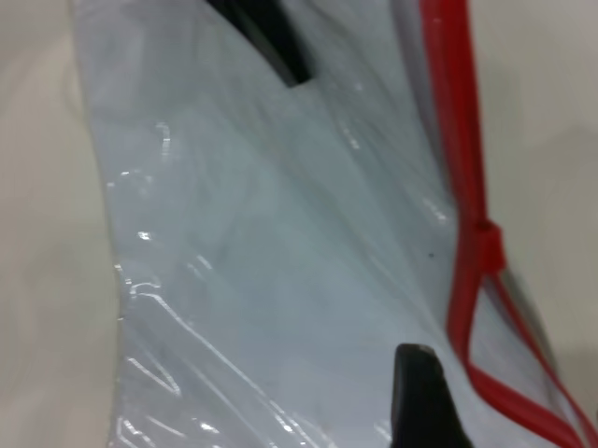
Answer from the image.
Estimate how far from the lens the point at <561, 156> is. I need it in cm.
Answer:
Roughly 28.1 cm.
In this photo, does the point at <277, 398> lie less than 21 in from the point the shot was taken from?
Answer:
yep
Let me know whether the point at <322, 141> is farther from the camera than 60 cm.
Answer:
nope
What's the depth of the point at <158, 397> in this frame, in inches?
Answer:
Maybe 11.9 in.
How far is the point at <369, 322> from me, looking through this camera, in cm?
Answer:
Approximately 26.3 cm.
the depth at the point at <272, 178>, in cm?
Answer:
The point at <272, 178> sits about 29.7 cm away.
